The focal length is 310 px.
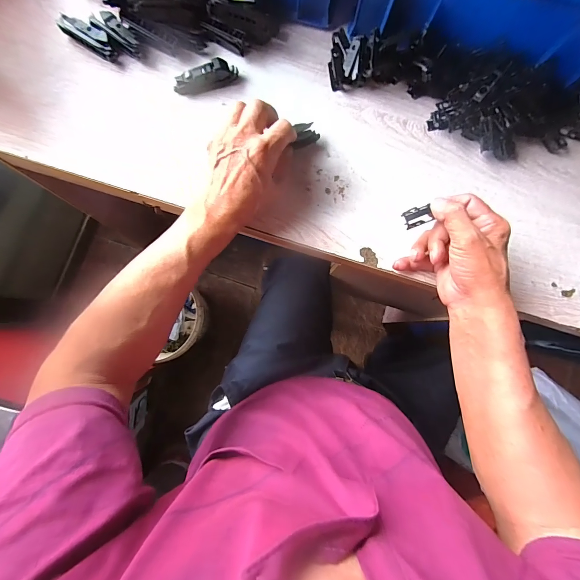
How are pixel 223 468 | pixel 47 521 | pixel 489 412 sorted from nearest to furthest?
pixel 47 521 → pixel 223 468 → pixel 489 412

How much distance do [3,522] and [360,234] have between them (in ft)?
1.27

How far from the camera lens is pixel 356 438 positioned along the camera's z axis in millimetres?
319

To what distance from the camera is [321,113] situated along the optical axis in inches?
15.54

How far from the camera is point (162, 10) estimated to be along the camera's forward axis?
36.2cm

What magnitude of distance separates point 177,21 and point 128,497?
0.50 metres

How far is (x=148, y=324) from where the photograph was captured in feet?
1.02

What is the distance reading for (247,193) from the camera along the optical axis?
322 millimetres

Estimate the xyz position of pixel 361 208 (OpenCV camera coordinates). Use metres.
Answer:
(0.091, -0.102, 0.385)

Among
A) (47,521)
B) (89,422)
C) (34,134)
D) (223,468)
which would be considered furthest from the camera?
(34,134)

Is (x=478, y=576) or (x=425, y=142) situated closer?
(x=478, y=576)

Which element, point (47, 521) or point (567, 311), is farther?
point (567, 311)

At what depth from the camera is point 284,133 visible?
0.32m

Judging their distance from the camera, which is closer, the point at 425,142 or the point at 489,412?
the point at 489,412

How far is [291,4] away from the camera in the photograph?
386 millimetres

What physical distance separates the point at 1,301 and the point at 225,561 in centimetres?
136.8

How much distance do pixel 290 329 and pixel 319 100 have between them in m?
0.34

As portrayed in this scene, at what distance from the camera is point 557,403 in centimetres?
63.2

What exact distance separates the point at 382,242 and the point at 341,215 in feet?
0.20

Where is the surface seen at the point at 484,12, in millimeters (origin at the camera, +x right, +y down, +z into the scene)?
(215, -307, 338)

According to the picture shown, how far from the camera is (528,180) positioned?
0.40 meters

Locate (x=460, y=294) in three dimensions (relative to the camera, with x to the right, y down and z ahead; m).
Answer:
(0.174, 0.005, 0.312)

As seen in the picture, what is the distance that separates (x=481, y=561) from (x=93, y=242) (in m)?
1.24
